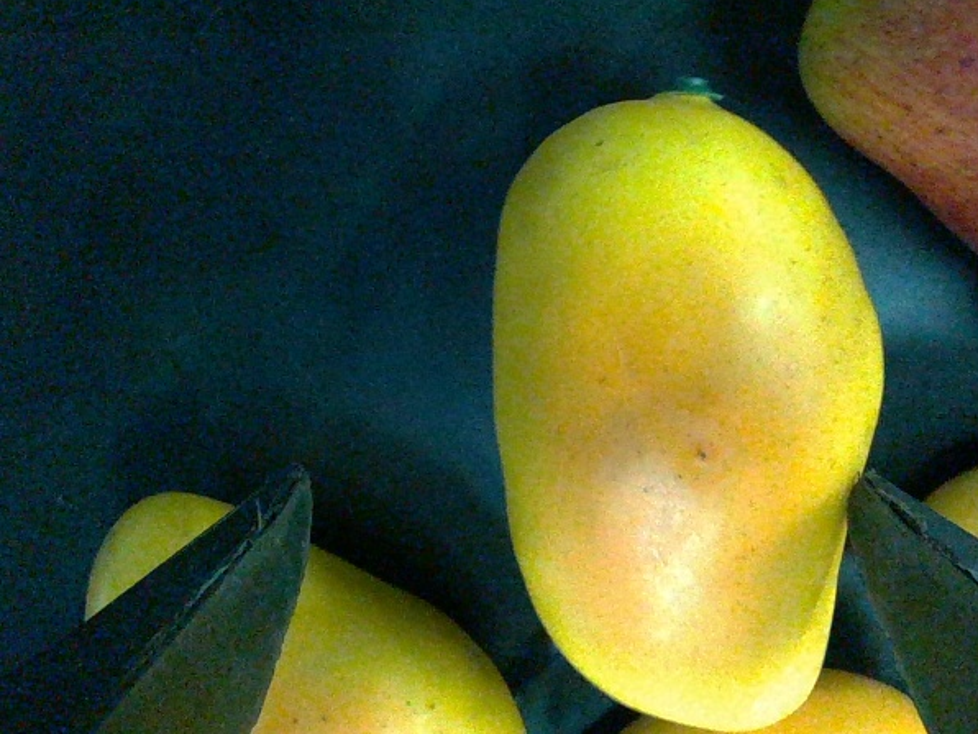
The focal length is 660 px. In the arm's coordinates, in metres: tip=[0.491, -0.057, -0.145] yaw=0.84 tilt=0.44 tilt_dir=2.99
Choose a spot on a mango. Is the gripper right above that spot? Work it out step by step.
Mango: at (686, 340)
Where the gripper would land: (576, 494)
Gap right in the image ~ 0.016 m
Gap up in the image ~ 0.026 m
Image right, in the arm's axes = (cos(yaw), sin(yaw)) = (cos(0.84), sin(0.84)) = (0.667, 0.745)
Image up, in the arm's axes = (-sin(yaw), cos(yaw)) = (-0.745, 0.667)
Move = gap right * image right + gap up * image up = 0.016 * (0.667, 0.745) + 0.026 * (-0.745, 0.667) = (-0.009, 0.029) m
Goal = tip + move = (0.491, -0.057) + (-0.009, 0.029) = (0.482, -0.028) m
Length of the move = sqrt((-0.009)**2 + 0.029**2) = 0.030 m
Lined up (within 0.02 m)? 0.030 >= 0.02, so no
